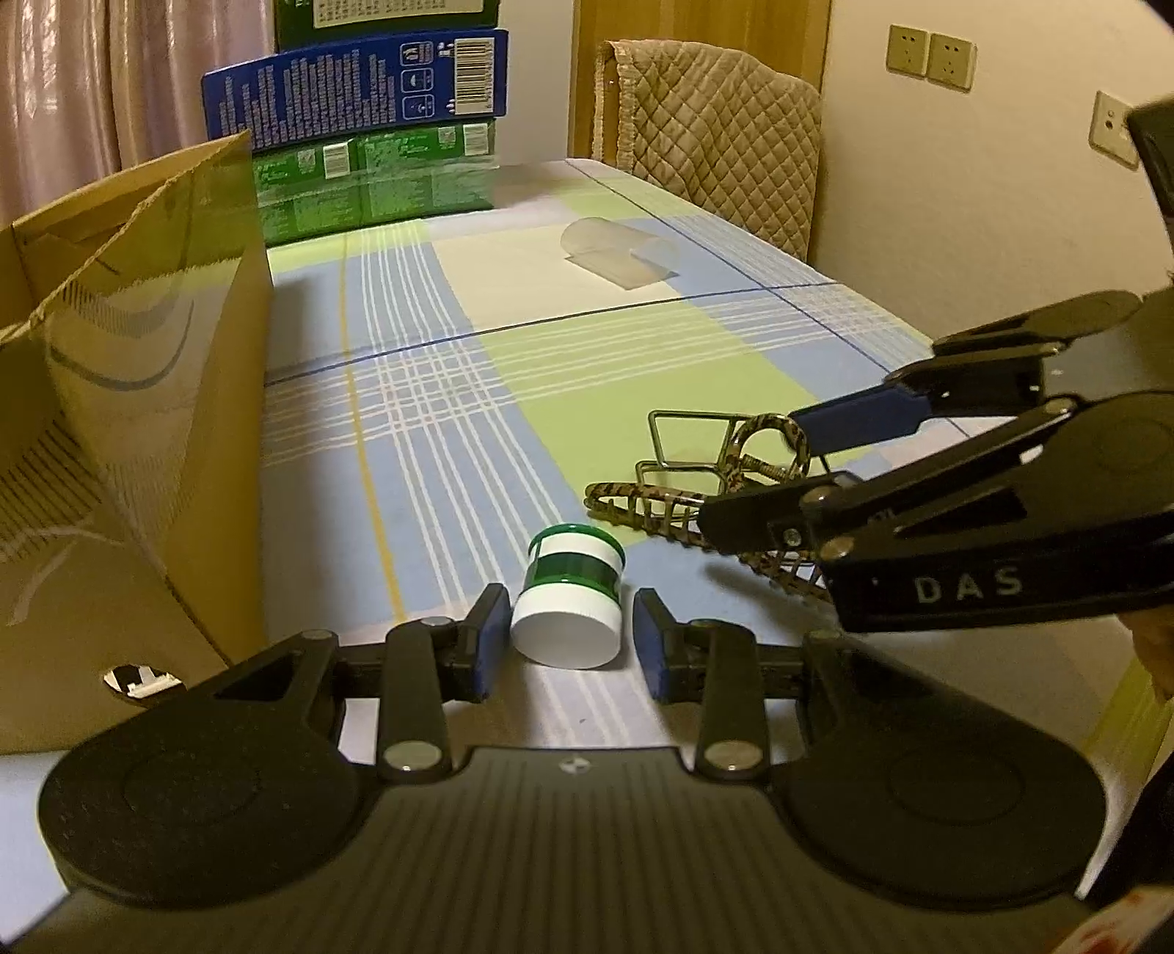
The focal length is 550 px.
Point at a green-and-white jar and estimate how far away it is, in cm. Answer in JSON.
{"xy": [569, 617], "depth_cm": 13.6}
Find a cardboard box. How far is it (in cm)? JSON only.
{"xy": [328, 91], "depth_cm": 36.0}
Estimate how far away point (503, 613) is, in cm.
13.9
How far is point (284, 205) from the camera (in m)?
0.41
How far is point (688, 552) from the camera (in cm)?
19.4
